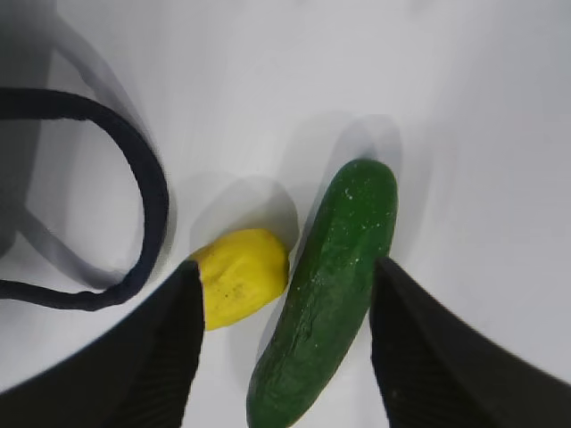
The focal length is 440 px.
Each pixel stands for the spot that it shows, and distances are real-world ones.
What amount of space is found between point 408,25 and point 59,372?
23.4 cm

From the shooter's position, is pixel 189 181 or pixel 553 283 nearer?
pixel 553 283

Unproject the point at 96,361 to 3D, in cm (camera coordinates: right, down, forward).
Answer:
(-3.2, 2.8, 7.5)

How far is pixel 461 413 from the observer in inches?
2.51

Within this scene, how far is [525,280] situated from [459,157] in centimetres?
7.3

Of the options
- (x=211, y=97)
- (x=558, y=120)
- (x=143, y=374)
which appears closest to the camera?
(x=143, y=374)

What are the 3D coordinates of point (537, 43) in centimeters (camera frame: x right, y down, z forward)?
(12.3, -7.6, 21.8)

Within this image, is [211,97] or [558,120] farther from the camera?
[211,97]

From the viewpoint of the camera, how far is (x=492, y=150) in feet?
0.759

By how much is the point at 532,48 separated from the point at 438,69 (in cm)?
4.4

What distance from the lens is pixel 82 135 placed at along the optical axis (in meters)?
0.331

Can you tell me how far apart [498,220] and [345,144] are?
9.4 centimetres

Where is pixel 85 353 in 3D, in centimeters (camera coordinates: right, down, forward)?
(-3.6, 2.8, 7.8)

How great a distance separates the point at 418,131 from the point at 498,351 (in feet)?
0.607

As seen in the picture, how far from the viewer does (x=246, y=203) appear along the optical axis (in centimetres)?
29.9

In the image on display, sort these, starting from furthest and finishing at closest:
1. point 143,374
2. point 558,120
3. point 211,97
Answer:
point 211,97, point 558,120, point 143,374

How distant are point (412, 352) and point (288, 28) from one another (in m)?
0.230

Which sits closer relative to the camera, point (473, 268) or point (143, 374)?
point (143, 374)

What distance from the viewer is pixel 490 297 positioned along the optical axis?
0.240m

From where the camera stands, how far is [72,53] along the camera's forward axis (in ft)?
1.130

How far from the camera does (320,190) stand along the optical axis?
275 millimetres

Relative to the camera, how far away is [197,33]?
0.986 feet

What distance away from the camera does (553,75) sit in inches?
8.53
